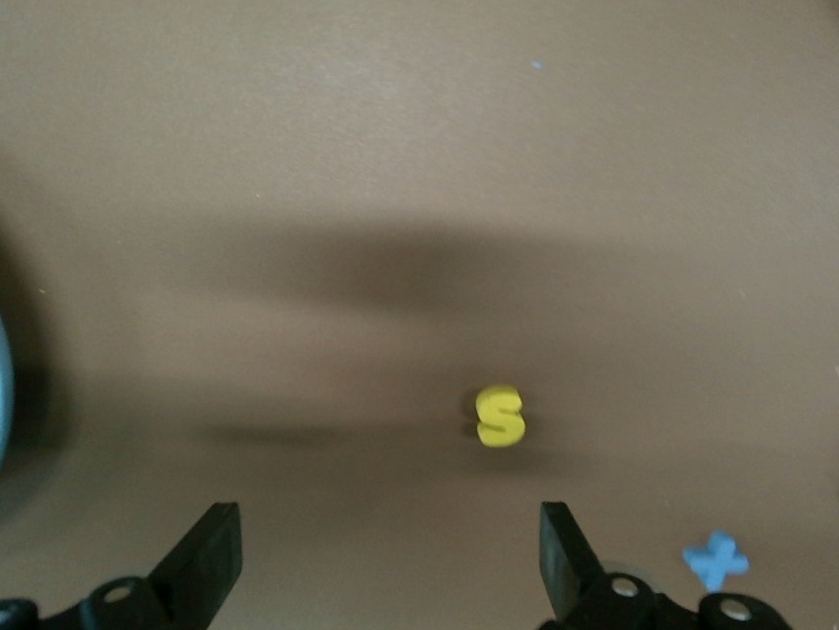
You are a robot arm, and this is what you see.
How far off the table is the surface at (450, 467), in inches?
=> It's 0.0 inches up.
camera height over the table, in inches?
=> It's 7.9 inches up.
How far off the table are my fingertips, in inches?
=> I'd estimate 2.3 inches.
